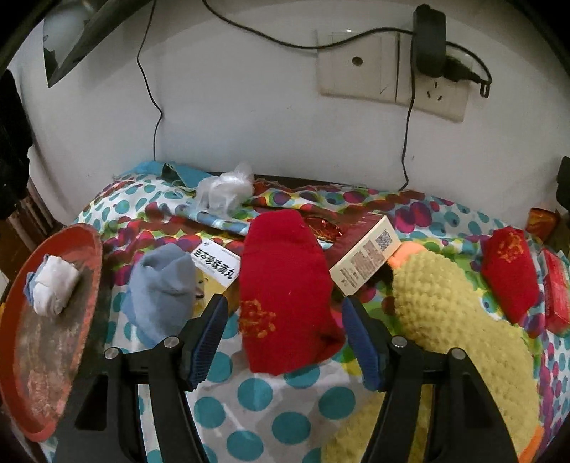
From where the camera stands, is the red sock at pixel (281, 285) or pixel (410, 408) closer? Format: JSON
Answer:
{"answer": "pixel (410, 408)"}
Work out how far pixel (338, 210) is from the camera's viewpoint. Measure in centimetres. Format: JSON
Answer:
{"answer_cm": 23.9}
Quick one: depth of pixel (353, 220) in centimetres? Format: JSON
Answer:
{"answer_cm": 21.8}
